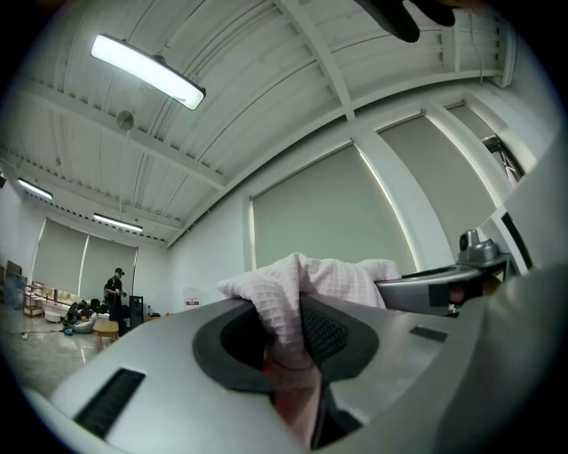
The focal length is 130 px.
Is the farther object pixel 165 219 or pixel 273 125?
pixel 165 219

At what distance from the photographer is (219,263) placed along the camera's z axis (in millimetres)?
1766

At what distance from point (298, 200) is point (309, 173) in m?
0.368

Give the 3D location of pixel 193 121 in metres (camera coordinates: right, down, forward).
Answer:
(-0.980, -1.168, 1.075)

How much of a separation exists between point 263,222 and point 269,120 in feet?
4.054

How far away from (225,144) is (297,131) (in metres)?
0.900

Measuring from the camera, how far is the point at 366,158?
111.0 centimetres

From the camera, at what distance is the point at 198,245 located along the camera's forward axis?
93.30 inches

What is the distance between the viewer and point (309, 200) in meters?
1.405

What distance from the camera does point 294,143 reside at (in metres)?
1.539

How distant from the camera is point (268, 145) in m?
1.511

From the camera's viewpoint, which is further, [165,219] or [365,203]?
[165,219]

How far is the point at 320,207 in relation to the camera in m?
1.305

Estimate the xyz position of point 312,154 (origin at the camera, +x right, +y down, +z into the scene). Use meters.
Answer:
(0.358, -0.847, 1.435)

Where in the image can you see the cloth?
(297, 287)

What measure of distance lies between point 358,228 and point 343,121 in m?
1.219

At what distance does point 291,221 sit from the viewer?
1.463 metres

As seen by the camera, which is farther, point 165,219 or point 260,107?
point 165,219
